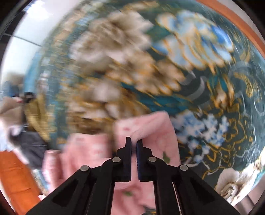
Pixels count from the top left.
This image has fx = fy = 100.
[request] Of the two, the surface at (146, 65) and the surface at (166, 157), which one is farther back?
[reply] The surface at (146, 65) is the farther one.
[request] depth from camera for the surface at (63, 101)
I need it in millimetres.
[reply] That's 282 mm.
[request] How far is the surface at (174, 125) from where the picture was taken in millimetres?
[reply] It's about 161 mm away.
